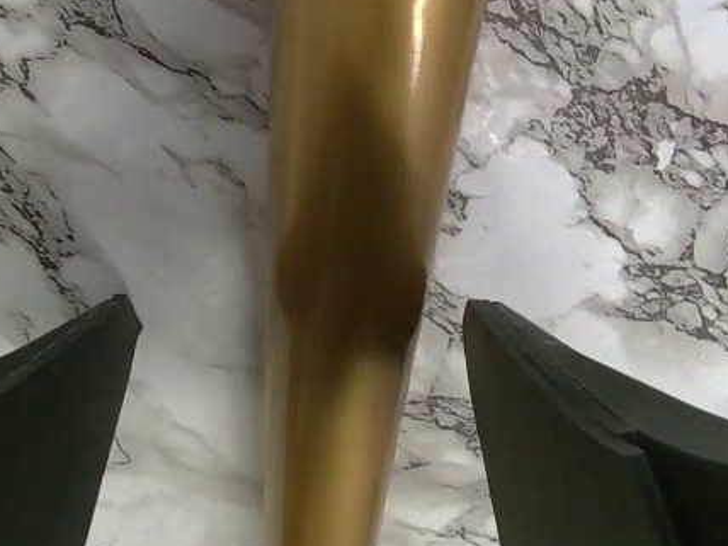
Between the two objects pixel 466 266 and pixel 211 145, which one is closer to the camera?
pixel 211 145

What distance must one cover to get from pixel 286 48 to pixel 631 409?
76mm

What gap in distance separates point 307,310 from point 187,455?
0.232 feet

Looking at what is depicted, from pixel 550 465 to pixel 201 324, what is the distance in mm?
89

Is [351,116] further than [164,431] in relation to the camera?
No

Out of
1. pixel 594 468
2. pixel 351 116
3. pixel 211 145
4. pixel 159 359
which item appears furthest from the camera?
pixel 159 359

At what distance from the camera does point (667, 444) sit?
0.238 ft

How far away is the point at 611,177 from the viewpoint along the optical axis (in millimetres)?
169

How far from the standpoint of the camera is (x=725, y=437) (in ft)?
0.254

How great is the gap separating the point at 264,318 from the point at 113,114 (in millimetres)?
60

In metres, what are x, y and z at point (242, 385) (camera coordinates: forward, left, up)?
(0.171, 0.031, -0.029)

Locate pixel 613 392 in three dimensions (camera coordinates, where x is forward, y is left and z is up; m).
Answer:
(0.094, -0.034, -0.016)

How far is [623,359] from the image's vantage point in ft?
0.677

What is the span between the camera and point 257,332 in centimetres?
16.4

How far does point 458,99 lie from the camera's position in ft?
0.393

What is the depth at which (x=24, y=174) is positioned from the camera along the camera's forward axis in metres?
0.128

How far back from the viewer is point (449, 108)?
118 millimetres

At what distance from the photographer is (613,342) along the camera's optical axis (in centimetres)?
20.1

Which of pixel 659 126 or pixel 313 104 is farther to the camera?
pixel 659 126

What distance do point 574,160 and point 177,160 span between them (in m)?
0.094

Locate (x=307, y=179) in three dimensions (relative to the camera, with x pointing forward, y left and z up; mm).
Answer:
(119, 10, 17)

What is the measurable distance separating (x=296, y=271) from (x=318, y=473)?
0.171 ft

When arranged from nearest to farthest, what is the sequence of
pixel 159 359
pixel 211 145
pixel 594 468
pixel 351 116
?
pixel 594 468 → pixel 351 116 → pixel 211 145 → pixel 159 359
